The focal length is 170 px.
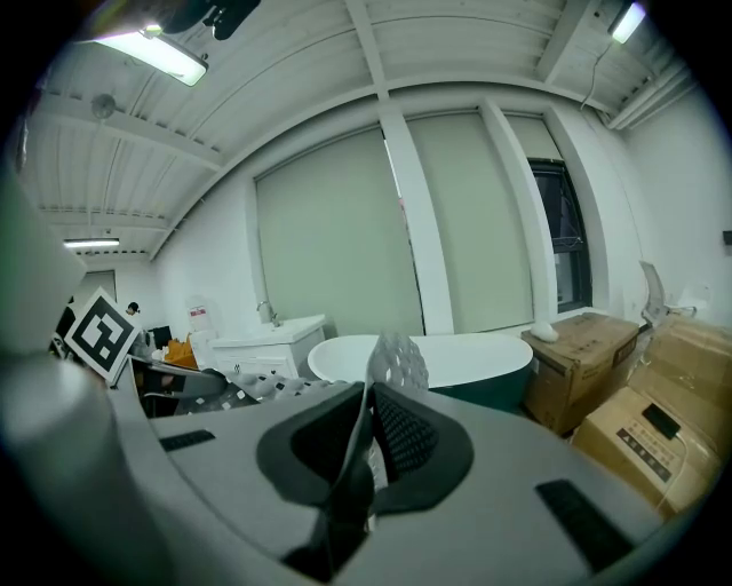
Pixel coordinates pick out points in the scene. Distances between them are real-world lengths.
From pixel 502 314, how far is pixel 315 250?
1797 millimetres

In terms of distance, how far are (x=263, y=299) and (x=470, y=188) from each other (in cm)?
226.0

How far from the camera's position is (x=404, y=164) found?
1.169m

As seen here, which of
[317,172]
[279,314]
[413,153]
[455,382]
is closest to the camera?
[455,382]

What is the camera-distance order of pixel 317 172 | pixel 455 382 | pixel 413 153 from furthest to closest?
pixel 317 172
pixel 413 153
pixel 455 382

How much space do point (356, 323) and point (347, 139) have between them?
181.5cm

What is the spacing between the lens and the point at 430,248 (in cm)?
121.5

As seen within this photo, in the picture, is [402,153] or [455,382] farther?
[402,153]

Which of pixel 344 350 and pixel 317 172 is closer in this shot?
pixel 344 350

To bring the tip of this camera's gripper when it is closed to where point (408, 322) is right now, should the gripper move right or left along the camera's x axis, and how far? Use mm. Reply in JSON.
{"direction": "right", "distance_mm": 353}

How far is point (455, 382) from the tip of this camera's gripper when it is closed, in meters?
0.713

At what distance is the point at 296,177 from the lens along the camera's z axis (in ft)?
4.890

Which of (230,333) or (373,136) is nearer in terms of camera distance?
(373,136)

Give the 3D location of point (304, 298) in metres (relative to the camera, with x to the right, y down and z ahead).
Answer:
(-0.635, 0.014, 1.633)

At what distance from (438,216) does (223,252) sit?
2288 millimetres

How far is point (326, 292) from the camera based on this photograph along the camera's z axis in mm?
1582

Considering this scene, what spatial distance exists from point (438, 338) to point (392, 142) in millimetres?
1647

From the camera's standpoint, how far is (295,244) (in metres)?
1.582

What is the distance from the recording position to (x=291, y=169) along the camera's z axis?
4.887ft

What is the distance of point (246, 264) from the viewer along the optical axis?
155.9 centimetres

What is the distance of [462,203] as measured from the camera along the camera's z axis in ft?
4.083

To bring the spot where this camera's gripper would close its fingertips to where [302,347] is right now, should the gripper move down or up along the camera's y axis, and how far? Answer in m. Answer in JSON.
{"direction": "down", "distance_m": 0.304}

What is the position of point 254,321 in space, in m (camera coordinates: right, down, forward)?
(-1.220, 0.258, 1.624)

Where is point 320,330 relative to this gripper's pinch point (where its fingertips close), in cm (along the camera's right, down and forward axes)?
(-41.1, 23.5, 133.0)

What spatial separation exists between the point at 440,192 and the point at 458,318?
3.563 ft

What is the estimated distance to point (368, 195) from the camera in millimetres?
1396

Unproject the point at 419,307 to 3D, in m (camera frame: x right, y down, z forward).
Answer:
(0.428, 0.091, 1.446)
